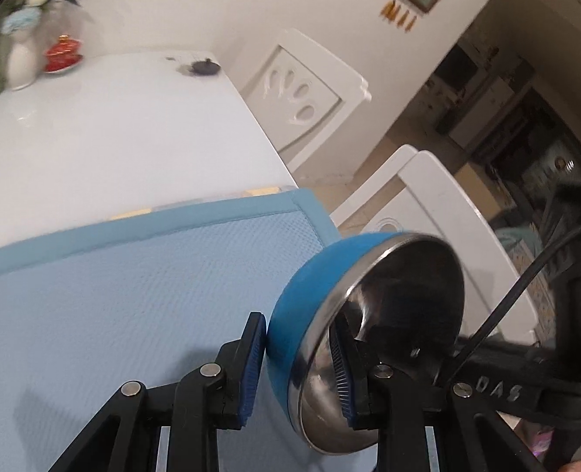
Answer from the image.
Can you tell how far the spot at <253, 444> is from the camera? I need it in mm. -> 194 mm
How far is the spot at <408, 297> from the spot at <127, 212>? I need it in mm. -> 311 mm
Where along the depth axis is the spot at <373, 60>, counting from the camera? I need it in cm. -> 92.6 cm
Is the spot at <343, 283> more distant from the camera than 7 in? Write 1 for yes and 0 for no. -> 0
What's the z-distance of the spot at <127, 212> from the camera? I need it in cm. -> 28.3 cm
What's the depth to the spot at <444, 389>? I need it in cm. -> 6.4 cm
